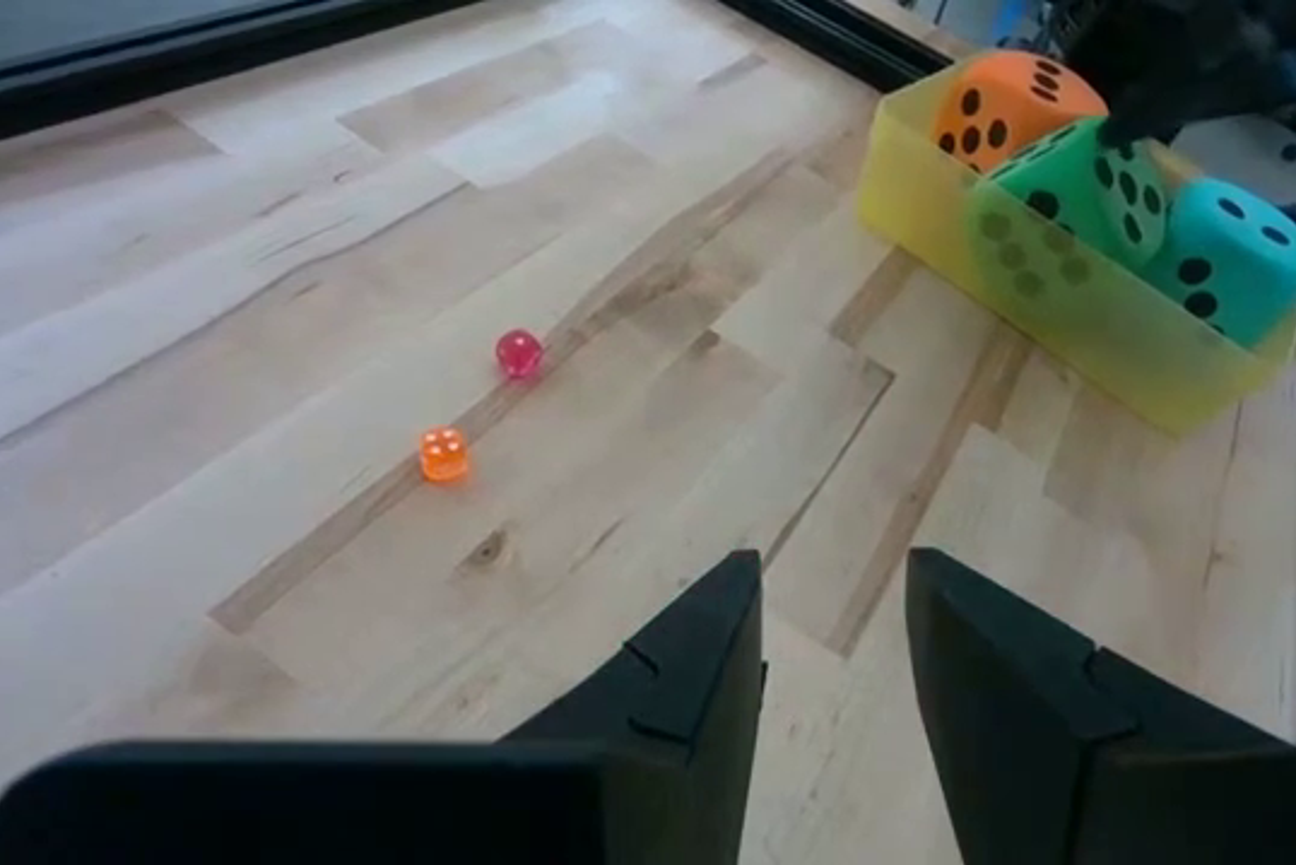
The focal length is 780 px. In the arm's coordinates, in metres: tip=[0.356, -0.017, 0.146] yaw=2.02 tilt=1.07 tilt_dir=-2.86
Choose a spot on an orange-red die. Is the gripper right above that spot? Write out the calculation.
Orange-red die: at (1015, 97)
Spot straight below the gripper: (638, 846)
Gap right in the picture ≈ 0.152 m
Gap up in the picture ≈ 0.362 m
Picture right, in the arm's axes = (cos(yaw), sin(yaw)) = (cos(2.02), sin(2.02)) = (-0.434, 0.901)
Picture up, in the arm's axes = (-sin(yaw), cos(yaw)) = (-0.901, -0.434)
Move = gap right · picture right + gap up · picture up = 0.152 · (-0.434, 0.901) + 0.362 · (-0.901, -0.434) = (-0.392, -0.020) m
New position = tip + move = (0.356, -0.017) + (-0.392, -0.020) = (-0.036, -0.037) m
Distance to move = √((-0.392)² + (-0.020)²) = 0.393 m
Lined up (within 0.02 m)? 0.393 ≥ 0.02, so no
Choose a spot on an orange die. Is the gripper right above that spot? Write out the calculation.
Orange die: at (442, 449)
Spot straight below the gripper: (638, 846)
Gap right in the picture ≈ -0.087 m
Gap up in the picture ≈ 0.122 m
Picture right, in the arm's axes = (cos(yaw), sin(yaw)) = (cos(2.02), sin(2.02)) = (-0.434, 0.901)
Picture up, in the arm's axes = (-sin(yaw), cos(yaw)) = (-0.901, -0.434)
Move = gap right · picture right + gap up · picture up = -0.087 · (-0.434, 0.901) + 0.122 · (-0.901, -0.434) = (-0.072, -0.131) m
New position = tip + move = (0.356, -0.017) + (-0.072, -0.131) = (0.284, -0.148) m
Distance to move = √((-0.072)² + (-0.131)²) = 0.149 m
Lined up (within 0.02 m)? 0.149 ≥ 0.02, so no
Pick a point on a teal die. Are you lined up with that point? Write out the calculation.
Teal die: at (1234, 263)
Spot straight below the gripper: (638, 846)
Gap right in the picture ≈ 0.263 m
Gap up in the picture ≈ 0.269 m
Picture right, in the arm's axes = (cos(yaw), sin(yaw)) = (cos(2.02), sin(2.02)) = (-0.434, 0.901)
Picture up, in the arm's axes = (-sin(yaw), cos(yaw)) = (-0.901, -0.434)
Move = gap right · picture right + gap up · picture up = 0.263 · (-0.434, 0.901) + 0.269 · (-0.901, -0.434) = (-0.357, 0.120) m
New position = tip + move = (0.356, -0.017) + (-0.357, 0.120) = (-0.001, 0.103) m
Distance to move = √((-0.357)² + 0.120²) = 0.377 m
Lined up (within 0.02 m)? 0.377 ≥ 0.02, so no
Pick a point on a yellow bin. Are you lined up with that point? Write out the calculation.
Yellow bin: at (1150, 352)
Spot straight below the gripper: (638, 846)
Gap right in the picture ≈ 0.238 m
Gap up in the picture ≈ 0.242 m
Picture right, in the arm's axes = (cos(yaw), sin(yaw)) = (cos(2.02), sin(2.02)) = (-0.434, 0.901)
Picture up, in the arm's axes = (-sin(yaw), cos(yaw)) = (-0.901, -0.434)
Move = gap right · picture right + gap up · picture up = 0.238 · (-0.434, 0.901) + 0.242 · (-0.901, -0.434) = (-0.321, 0.109) m
New position = tip + move = (0.356, -0.017) + (-0.321, 0.109) = (0.035, 0.092) m
Distance to move = √((-0.321)² + 0.109²) = 0.339 m
Lined up (within 0.02 m)? 0.339 ≥ 0.02, so no
